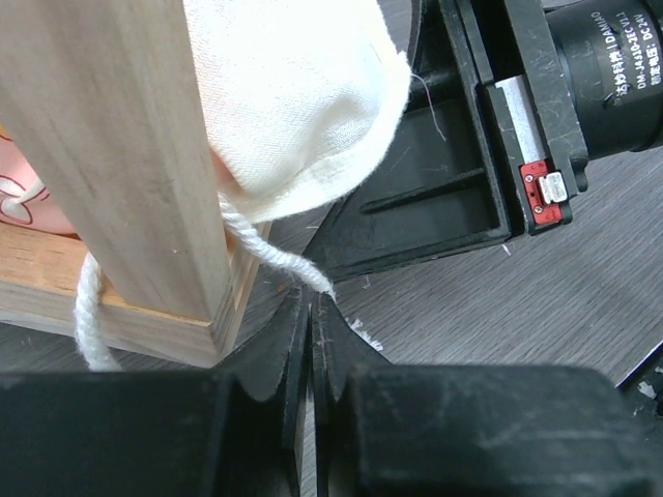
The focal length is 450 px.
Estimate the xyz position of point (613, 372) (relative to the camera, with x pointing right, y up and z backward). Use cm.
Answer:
(15.7, -6.9, -25.1)

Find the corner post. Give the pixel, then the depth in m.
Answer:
(116, 155), 0.070 m

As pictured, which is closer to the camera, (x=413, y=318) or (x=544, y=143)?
(x=544, y=143)

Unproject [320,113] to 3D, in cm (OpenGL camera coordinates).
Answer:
(-0.3, 3.1, -10.2)

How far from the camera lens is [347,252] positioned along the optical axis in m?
0.173

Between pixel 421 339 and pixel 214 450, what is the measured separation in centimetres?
22.8

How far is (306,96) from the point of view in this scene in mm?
100

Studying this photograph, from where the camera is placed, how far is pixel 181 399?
3.3 centimetres

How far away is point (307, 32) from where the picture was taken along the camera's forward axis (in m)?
0.096

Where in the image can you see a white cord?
(277, 254)

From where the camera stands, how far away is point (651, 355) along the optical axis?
262mm

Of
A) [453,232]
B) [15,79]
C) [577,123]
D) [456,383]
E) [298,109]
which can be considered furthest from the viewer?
[453,232]

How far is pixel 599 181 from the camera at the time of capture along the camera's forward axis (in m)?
0.334

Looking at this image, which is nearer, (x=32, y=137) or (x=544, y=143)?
(x=32, y=137)

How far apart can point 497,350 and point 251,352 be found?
0.196m

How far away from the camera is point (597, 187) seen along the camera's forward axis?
0.330 meters

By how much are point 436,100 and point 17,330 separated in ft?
0.767

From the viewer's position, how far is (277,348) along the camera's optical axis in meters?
0.094
